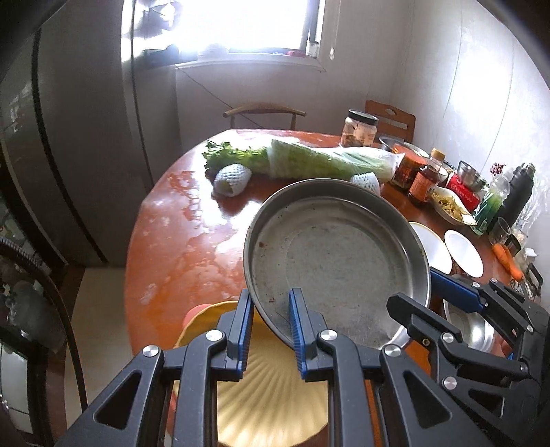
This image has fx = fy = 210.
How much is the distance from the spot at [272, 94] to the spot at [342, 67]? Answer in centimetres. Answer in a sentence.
The distance separating the spot at [272, 94] and the spot at [342, 67] is roughly 50.9 centimeters.
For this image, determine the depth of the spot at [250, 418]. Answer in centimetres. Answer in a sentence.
Along the camera's viewing axis, the spot at [250, 418] is 13.6 centimeters out.
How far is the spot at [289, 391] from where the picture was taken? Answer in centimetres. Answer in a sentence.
By my estimate, the spot at [289, 391] is 15.7 centimeters from the camera.
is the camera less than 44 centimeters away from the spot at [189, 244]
yes
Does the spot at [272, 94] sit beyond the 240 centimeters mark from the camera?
no
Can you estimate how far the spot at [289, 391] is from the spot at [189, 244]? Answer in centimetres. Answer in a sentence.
The real-world distance between the spot at [189, 244] and the spot at [289, 391] is approximately 23.1 centimeters.
